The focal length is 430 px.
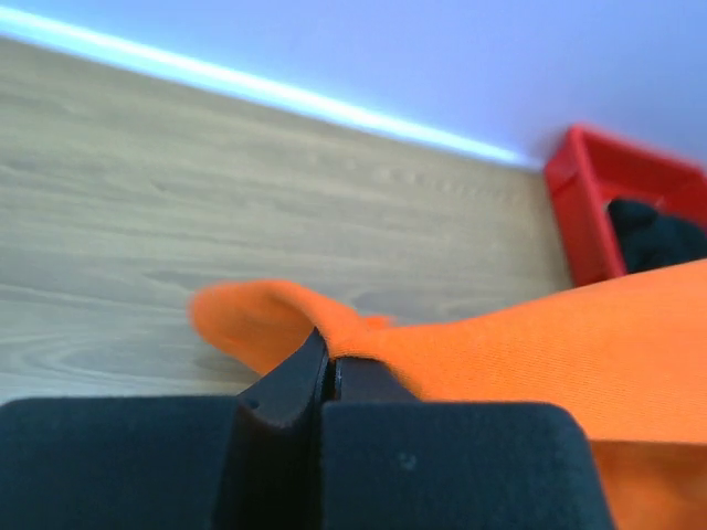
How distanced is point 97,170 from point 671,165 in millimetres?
768

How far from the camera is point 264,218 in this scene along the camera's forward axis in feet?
1.433

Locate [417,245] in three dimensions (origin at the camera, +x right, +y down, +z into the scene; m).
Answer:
(0.069, -0.028, 0.495)

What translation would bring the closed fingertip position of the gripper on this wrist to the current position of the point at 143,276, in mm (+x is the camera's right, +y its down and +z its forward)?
(-177, -13, 220)

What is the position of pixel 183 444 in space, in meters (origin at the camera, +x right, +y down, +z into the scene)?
(-0.013, 0.013, 0.032)

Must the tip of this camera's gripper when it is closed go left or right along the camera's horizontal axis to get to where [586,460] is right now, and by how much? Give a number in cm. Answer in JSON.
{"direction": "right", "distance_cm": 2.3}

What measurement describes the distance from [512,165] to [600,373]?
556mm

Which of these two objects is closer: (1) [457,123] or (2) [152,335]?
(2) [152,335]

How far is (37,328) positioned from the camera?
1.062 feet

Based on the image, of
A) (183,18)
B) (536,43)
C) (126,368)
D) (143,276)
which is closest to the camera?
(126,368)

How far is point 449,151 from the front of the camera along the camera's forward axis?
0.587 meters

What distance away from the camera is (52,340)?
1.063ft

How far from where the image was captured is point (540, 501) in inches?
1.14

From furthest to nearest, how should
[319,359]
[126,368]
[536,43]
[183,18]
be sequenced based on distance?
[536,43] > [183,18] > [126,368] > [319,359]

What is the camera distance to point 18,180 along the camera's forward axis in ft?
1.192

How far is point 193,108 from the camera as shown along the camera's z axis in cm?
46.2

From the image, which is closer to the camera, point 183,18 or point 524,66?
point 183,18

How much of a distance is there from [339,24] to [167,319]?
345 millimetres

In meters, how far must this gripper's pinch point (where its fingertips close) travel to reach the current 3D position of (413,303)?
0.319

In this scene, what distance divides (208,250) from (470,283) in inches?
11.38

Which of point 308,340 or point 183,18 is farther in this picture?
point 183,18

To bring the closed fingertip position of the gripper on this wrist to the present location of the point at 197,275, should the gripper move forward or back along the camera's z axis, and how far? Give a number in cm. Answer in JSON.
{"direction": "forward", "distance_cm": 23.7}

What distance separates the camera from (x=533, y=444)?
0.103 ft

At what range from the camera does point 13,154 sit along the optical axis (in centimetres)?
37.2

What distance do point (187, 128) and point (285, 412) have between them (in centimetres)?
44.6

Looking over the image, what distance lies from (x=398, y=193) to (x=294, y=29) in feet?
0.693

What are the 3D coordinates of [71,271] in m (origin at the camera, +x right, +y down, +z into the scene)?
(-0.233, 0.001, 0.349)
